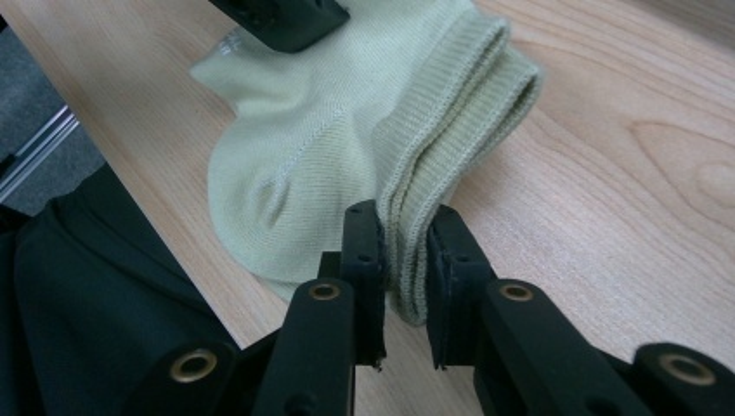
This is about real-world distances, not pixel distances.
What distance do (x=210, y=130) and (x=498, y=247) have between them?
113 mm

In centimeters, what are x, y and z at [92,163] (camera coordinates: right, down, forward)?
(-73.8, -11.8, 100.7)

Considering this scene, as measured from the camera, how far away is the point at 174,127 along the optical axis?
150 millimetres

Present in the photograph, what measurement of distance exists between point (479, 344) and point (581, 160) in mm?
71

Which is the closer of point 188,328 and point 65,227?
point 188,328

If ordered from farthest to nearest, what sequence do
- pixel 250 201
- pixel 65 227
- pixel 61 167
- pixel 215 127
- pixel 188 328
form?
pixel 61 167 → pixel 65 227 → pixel 188 328 → pixel 215 127 → pixel 250 201

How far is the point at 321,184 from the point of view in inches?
3.78

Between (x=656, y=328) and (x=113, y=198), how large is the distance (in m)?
0.262

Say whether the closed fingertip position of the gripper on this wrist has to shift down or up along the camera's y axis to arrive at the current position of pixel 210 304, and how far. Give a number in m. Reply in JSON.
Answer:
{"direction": "down", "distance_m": 0.026}

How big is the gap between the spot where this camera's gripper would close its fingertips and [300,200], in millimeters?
32

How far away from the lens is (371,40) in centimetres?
9.8

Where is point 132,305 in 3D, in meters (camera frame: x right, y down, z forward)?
(-0.133, 0.056, 0.212)

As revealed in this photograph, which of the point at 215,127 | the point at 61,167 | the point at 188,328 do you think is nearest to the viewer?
the point at 215,127

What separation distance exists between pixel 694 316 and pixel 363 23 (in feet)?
0.370

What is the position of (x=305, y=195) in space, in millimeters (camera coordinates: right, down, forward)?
(-15, -3, 96)

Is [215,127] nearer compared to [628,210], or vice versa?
[628,210]

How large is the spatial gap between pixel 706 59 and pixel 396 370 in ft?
0.419

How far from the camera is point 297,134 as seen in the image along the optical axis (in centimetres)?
10.1

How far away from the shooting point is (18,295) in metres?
0.227

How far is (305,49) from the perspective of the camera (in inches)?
4.18

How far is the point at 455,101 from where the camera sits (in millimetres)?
76

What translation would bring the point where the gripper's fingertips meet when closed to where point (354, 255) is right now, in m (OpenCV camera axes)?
(-0.011, 0.002, -0.042)

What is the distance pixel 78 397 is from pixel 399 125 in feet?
0.757

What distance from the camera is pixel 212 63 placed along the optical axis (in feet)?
0.437

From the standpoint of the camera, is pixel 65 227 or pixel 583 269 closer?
pixel 583 269

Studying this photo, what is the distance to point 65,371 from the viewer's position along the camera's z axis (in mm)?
205

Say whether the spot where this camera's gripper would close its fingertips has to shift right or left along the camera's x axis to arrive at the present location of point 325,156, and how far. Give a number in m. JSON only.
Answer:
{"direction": "left", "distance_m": 0.020}
